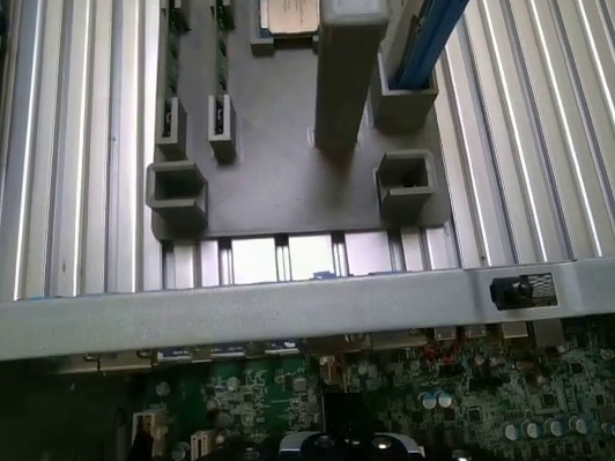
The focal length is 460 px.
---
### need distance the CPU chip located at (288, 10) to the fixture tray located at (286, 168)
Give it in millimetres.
125

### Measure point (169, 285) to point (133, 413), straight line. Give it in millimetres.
83

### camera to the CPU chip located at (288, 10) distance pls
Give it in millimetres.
347

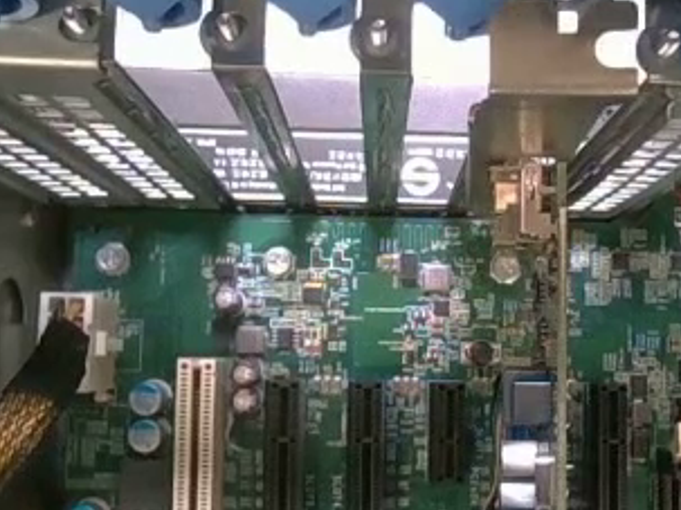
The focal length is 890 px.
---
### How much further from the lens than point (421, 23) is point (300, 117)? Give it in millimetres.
29

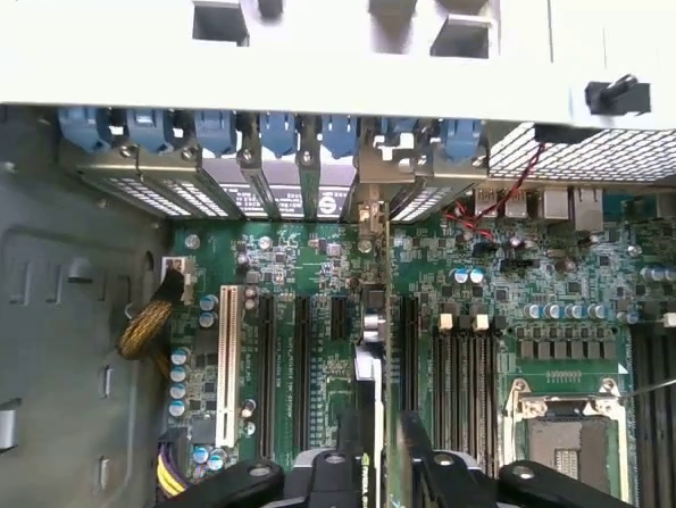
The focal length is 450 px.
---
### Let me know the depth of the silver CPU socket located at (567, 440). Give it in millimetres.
260

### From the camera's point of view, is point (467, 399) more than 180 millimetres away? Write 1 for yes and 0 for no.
1

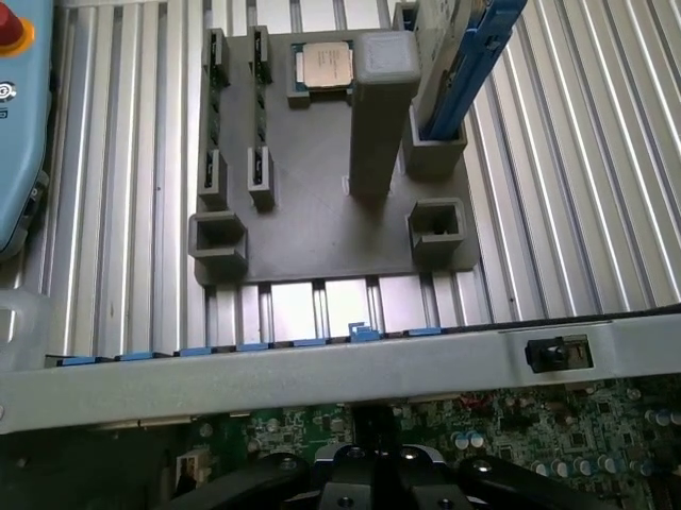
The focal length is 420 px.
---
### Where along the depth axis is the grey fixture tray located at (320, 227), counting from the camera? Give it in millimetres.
313

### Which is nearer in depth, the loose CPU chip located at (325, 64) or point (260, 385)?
point (260, 385)

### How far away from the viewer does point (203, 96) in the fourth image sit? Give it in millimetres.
326

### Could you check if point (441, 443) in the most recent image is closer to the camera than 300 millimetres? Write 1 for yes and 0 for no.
1

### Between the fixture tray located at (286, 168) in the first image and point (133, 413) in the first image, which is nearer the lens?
point (133, 413) in the first image

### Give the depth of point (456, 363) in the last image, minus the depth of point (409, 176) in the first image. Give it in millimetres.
-184

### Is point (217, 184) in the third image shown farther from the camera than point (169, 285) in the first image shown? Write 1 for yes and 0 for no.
0

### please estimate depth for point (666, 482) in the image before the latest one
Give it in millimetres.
263

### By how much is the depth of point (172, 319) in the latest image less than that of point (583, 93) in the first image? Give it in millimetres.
59

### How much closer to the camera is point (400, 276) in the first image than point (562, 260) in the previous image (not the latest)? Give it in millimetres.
133

